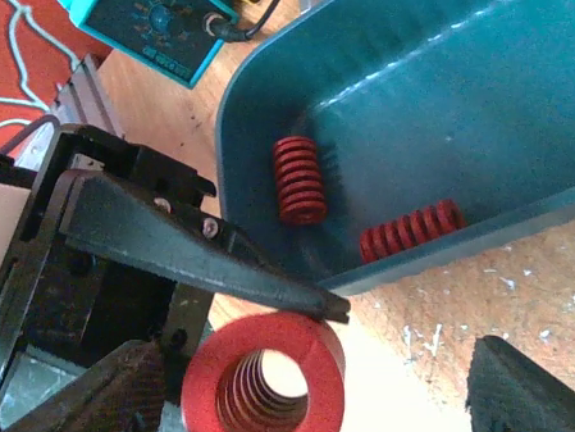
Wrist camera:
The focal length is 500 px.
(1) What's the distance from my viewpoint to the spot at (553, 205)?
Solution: The spot at (553, 205) sits 17.7 cm from the camera.
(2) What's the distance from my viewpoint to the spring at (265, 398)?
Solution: The picture puts the spring at (265, 398) at a depth of 11.0 cm.
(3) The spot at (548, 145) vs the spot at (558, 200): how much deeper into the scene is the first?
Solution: The camera's distance to the spot at (548, 145) is greater than its distance to the spot at (558, 200) by 6.9 cm.
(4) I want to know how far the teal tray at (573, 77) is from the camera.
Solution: In this image, the depth of the teal tray at (573, 77) is roughly 24.4 cm.
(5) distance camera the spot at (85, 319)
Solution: The distance from the camera to the spot at (85, 319) is 14.8 cm.
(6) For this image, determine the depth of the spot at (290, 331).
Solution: In this image, the depth of the spot at (290, 331) is roughly 9.4 cm.
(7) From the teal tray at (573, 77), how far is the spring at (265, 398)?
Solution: The estimated distance from the spring at (265, 398) to the teal tray at (573, 77) is 23.1 cm.
